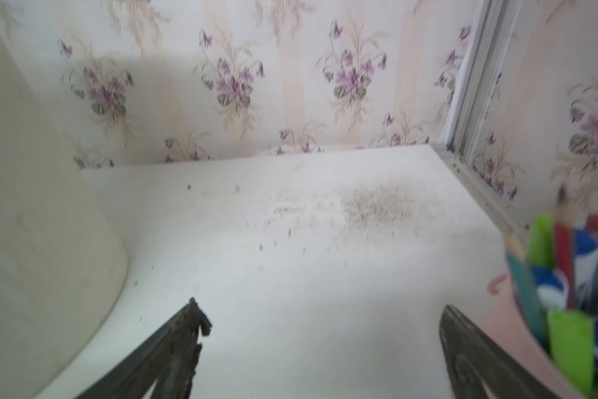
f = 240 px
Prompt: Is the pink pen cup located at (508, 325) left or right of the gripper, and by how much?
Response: For the fingers to line up with the pink pen cup located at (508, 325), the hand should shift 95 mm right.

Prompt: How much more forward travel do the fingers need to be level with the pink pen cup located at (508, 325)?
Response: The forward distance from the fingertips along the approach axis to the pink pen cup located at (508, 325) is 17 mm.

